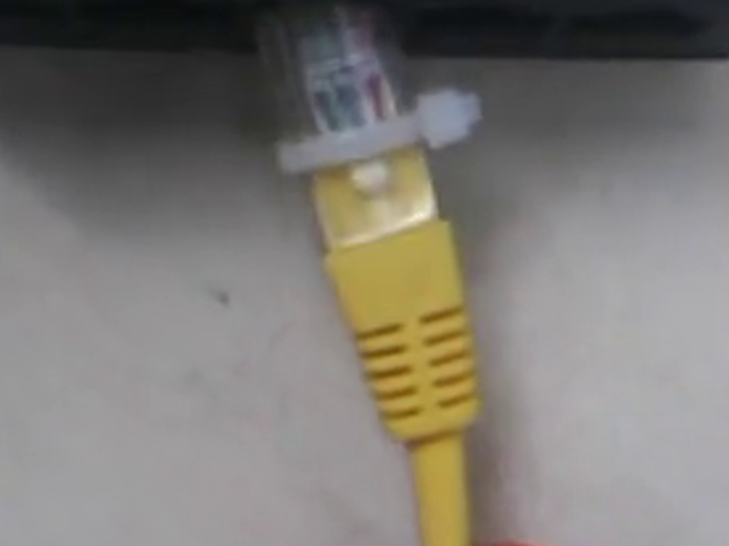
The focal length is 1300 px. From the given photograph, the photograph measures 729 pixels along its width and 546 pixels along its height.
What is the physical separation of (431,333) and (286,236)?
0.025 meters

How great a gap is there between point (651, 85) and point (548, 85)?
0.036ft

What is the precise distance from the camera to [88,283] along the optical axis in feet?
0.434

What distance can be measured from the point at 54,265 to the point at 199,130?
2.0 centimetres

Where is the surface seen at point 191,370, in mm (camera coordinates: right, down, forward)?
(-18, 10, 133)

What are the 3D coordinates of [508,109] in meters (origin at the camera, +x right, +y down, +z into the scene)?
(0.015, -0.017, 0.134)

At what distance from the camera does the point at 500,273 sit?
0.441 ft

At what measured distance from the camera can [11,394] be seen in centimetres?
13.2

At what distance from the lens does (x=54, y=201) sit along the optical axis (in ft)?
0.432

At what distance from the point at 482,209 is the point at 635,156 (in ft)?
0.056

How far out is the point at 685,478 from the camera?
13.7 cm

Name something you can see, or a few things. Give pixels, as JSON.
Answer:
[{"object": "clear plug", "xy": [339, 64]}, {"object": "yellow ethernet cable", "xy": [442, 502]}]

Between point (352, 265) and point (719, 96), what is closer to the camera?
point (352, 265)

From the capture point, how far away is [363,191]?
4.41 inches

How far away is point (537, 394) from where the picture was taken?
0.135m

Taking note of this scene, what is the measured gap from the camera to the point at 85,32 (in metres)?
0.119

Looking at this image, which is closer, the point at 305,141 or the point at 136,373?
the point at 305,141
